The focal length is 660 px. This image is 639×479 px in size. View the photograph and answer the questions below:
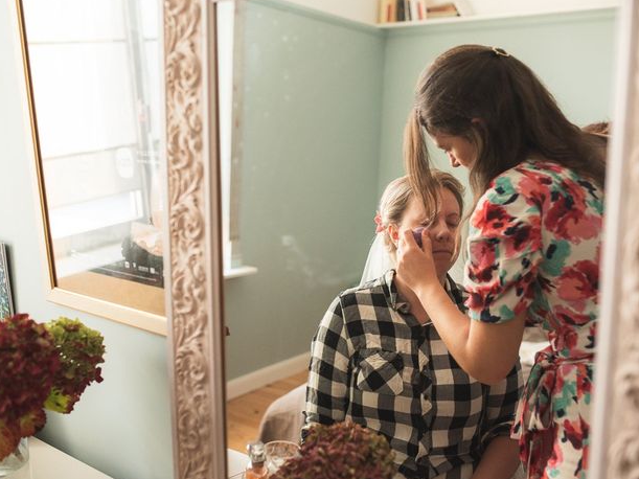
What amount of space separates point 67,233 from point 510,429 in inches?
37.4

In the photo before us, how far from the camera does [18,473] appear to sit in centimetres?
122

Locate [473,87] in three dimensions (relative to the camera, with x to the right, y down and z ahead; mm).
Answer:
(177, -175, 765)

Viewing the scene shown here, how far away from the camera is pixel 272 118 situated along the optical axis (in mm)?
907

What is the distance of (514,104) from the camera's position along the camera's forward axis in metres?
0.75

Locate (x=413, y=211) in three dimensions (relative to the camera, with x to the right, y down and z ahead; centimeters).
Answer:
(12, -3, 83)

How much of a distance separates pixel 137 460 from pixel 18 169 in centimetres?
67

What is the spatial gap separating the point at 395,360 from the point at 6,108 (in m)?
1.04

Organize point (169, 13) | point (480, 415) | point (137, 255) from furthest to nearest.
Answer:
point (137, 255), point (169, 13), point (480, 415)

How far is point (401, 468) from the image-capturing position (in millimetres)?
884

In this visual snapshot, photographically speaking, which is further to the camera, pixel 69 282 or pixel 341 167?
pixel 69 282

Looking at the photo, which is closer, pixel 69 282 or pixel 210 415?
pixel 210 415

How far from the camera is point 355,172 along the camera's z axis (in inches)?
33.1

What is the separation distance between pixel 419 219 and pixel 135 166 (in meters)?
0.57

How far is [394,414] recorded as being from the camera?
87 cm

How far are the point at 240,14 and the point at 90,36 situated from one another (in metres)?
0.41

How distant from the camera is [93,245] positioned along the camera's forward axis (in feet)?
4.24

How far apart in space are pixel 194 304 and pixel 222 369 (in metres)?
0.11

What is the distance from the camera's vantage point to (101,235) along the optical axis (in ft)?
4.15

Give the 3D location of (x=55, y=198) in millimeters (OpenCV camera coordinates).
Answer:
(-532, -83, 1343)

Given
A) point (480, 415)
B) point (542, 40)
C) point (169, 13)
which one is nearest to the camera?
point (542, 40)

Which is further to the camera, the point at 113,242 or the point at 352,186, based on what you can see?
the point at 113,242

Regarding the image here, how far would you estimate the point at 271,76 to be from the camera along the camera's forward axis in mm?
904
